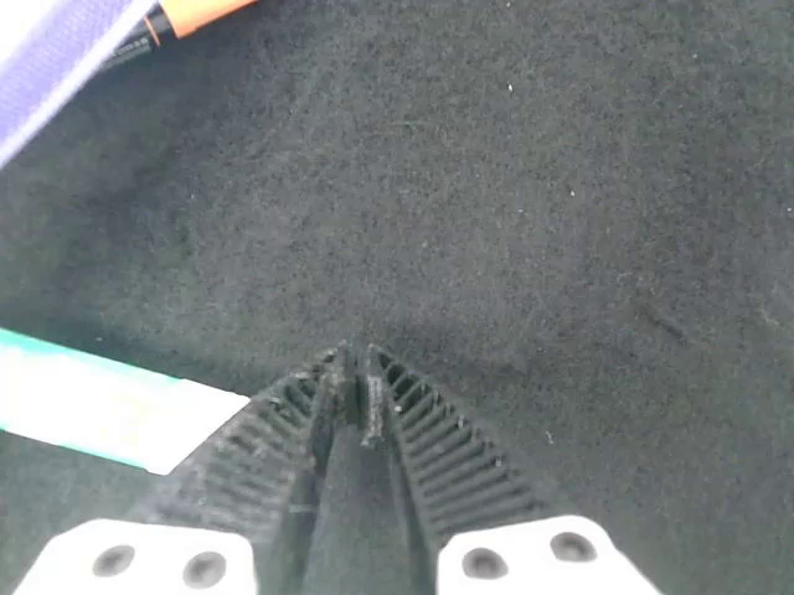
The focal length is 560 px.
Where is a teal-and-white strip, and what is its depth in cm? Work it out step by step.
Location: (101, 404)
Opposite edges: (99, 455), (125, 363)
Apparent size = sqrt((125 - 99)^2 + (455 - 363)^2) = 96 px
Real size: about 2.2 cm
Depth = focal length * real size / apparent size = 560 * 2.2 / 96 = 12.8 cm
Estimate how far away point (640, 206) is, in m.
0.152
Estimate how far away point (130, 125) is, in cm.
14.1
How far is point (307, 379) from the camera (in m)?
0.117
